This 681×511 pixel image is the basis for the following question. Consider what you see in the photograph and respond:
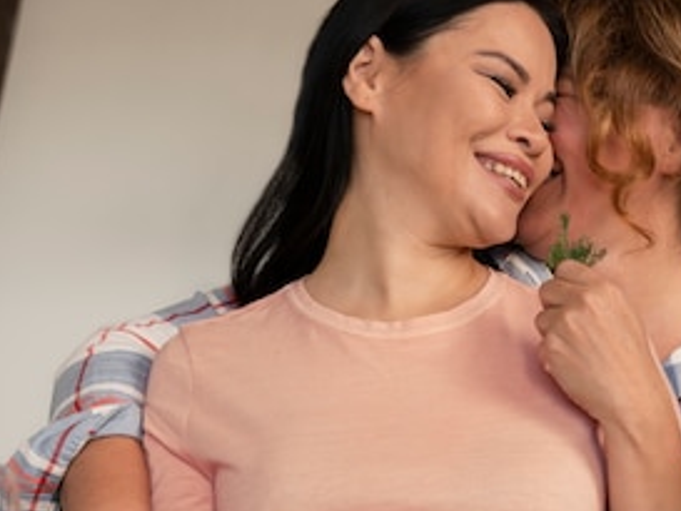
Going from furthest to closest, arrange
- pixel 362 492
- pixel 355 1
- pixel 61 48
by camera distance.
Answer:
pixel 61 48 > pixel 355 1 > pixel 362 492

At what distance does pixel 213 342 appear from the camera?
1744mm

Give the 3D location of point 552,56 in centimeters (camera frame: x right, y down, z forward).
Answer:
(20, -19, 184)

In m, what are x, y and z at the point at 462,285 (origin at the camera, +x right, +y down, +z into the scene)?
(0.11, 0.03, 1.75)

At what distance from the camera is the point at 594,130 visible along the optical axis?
2.05 metres

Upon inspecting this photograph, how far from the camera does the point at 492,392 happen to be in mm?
1614

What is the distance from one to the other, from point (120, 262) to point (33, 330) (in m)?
0.26

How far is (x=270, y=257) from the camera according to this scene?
1.94 meters

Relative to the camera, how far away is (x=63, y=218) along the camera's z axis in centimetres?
468

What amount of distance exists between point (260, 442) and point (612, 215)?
2.13 ft

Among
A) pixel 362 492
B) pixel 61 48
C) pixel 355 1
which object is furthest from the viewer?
pixel 61 48

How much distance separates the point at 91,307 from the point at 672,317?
2.73m

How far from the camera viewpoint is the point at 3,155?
4.74m

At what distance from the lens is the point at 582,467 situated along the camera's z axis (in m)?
1.57

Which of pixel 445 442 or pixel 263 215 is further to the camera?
pixel 263 215

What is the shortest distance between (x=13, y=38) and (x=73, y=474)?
317 cm

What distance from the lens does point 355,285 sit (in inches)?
68.9

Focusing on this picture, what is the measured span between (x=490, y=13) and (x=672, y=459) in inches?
19.6

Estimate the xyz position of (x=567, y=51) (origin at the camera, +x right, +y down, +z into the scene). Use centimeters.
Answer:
(24, -22, 208)

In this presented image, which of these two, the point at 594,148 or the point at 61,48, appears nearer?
the point at 594,148

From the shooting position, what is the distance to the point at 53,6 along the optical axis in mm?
4819

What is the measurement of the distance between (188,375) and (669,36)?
0.70 meters

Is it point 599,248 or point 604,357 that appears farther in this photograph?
point 599,248
